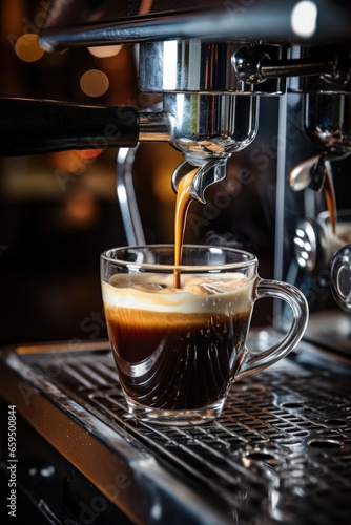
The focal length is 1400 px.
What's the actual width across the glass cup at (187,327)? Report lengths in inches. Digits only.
3.4
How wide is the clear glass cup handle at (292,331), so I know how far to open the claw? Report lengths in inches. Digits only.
1.2
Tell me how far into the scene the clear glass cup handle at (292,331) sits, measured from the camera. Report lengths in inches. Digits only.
28.6
